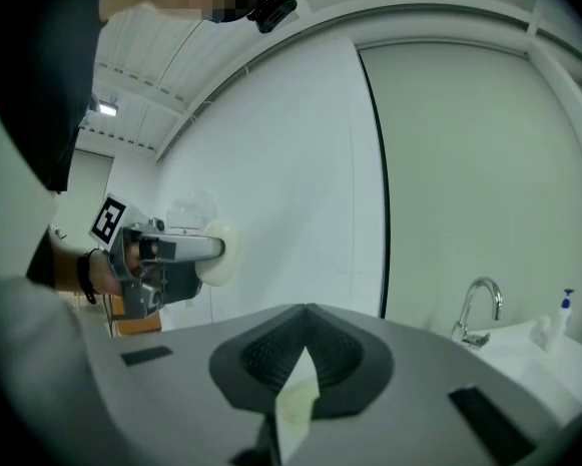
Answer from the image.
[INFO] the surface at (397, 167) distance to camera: 53.2 centimeters
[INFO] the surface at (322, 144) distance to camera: 56.7 centimeters
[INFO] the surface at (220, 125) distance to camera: 111.1 centimeters
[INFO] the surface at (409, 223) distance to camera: 50.2 centimeters
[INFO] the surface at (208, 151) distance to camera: 115.4 centimeters
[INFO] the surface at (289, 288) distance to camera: 60.8 centimeters
